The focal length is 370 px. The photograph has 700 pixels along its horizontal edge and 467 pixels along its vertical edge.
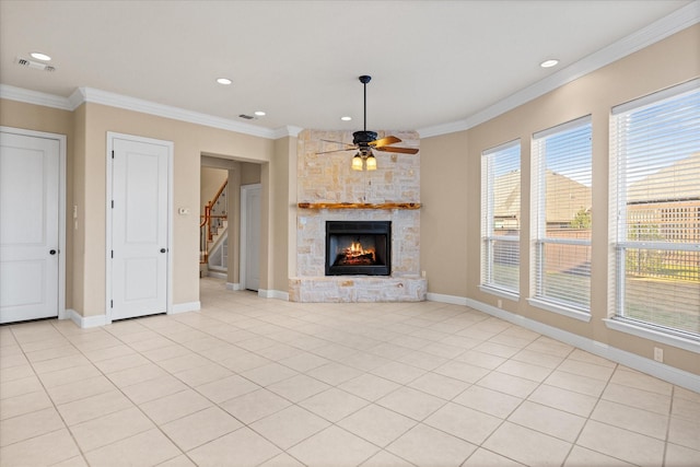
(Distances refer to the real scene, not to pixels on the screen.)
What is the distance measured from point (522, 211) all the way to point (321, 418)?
3.75 metres

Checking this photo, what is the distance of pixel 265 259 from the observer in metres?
6.93

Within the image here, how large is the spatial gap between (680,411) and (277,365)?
319 centimetres

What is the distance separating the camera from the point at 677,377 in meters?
3.09

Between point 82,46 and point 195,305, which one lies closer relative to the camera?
point 82,46

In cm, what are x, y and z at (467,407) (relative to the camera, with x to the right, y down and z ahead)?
(87, 128, 274)

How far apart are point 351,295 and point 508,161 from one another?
10.8 ft

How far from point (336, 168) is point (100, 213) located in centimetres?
369

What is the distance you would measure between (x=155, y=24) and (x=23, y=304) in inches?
166

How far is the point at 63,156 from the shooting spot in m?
5.21

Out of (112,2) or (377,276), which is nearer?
(112,2)

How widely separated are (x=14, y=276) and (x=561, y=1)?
6791 millimetres

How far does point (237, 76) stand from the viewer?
4348 millimetres

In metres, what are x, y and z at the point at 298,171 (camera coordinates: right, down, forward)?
(-0.94, -1.13, 6.74)

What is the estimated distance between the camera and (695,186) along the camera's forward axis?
3047mm

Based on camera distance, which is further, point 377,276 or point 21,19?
point 377,276

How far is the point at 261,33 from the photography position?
3.38 m

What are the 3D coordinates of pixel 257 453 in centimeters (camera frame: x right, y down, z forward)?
(-54, 129, 219)

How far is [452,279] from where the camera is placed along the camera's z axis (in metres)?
6.37

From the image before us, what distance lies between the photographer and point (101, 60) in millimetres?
3961

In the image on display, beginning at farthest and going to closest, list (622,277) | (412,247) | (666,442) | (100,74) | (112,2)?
(412,247), (100,74), (622,277), (112,2), (666,442)

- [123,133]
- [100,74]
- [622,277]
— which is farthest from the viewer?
[123,133]

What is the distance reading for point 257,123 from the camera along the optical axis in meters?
6.34
